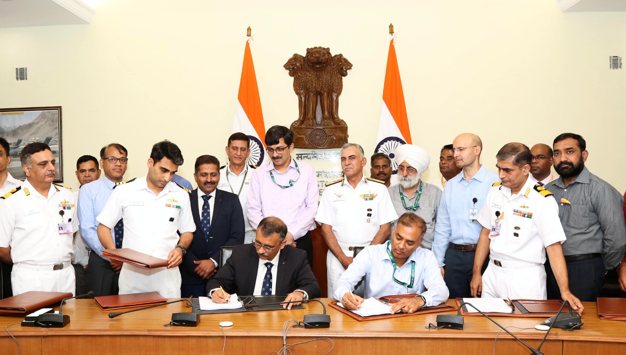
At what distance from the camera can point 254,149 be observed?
566 centimetres

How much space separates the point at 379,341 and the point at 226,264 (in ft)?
4.03

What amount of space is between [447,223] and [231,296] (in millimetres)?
1773

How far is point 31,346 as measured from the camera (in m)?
2.33

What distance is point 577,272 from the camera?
10.9 feet

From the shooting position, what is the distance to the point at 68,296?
2.83 metres

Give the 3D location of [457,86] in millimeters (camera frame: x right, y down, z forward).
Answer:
(1763, -1115, 5707)

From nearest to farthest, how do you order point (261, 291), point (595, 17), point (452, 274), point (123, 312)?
point (123, 312), point (261, 291), point (452, 274), point (595, 17)

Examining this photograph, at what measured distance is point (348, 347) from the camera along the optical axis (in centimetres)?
226

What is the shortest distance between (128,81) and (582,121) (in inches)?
221

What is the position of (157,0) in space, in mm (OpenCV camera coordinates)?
(-1959, -2234, 5895)

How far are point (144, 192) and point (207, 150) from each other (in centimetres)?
266

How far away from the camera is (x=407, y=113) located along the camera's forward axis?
18.9 ft

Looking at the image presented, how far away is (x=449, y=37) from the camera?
224 inches

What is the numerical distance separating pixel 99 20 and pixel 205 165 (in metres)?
3.38

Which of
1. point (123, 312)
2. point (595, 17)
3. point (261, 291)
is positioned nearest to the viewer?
point (123, 312)

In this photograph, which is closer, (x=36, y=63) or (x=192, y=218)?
(x=192, y=218)

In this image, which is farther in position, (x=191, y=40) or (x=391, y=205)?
(x=191, y=40)

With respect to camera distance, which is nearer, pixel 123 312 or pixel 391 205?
pixel 123 312

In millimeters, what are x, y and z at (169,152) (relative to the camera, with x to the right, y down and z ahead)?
(-974, -173, 3180)

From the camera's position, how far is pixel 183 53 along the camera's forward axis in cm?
588

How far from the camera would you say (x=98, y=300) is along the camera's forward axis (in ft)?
9.10

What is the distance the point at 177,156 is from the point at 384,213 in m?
1.68
